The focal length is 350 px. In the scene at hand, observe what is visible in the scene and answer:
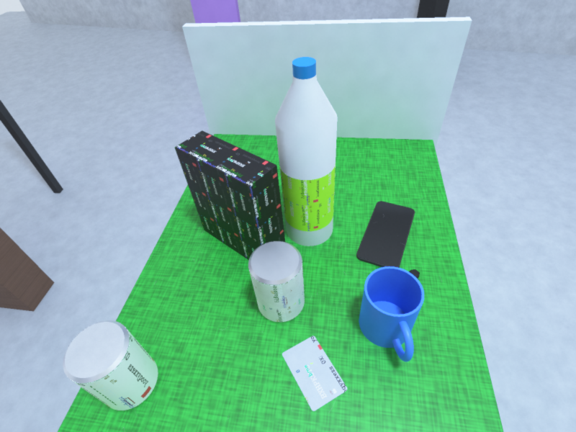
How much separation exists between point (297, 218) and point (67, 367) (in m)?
0.366

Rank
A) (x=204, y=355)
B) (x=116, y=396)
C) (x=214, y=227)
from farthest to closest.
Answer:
(x=214, y=227), (x=204, y=355), (x=116, y=396)

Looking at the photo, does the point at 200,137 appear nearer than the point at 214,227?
Yes

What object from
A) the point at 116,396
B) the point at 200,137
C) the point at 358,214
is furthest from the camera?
the point at 358,214

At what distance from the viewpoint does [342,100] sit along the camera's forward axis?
79.1cm

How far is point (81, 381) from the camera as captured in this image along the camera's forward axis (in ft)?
1.243

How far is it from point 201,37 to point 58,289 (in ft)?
3.988

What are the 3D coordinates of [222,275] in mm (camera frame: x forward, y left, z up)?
(595, 112, -102)

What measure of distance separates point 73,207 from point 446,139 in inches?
79.82

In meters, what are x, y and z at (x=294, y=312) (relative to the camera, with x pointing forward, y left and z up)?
(0.514, -0.009, -0.142)

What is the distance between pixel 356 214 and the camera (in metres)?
0.675

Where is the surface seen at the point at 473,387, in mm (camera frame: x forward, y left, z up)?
(448, -239, -221)

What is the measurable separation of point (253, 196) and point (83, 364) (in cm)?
27.9

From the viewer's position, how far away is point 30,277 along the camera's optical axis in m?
1.320

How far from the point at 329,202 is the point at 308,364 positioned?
9.77 inches

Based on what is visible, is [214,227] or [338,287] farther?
[214,227]

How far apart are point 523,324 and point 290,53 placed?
1.162 m

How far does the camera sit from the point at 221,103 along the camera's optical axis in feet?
2.764

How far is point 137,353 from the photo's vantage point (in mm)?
425

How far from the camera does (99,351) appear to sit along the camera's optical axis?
1.307ft

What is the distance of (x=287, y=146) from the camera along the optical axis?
1.591 feet

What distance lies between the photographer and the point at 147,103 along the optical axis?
249.7cm
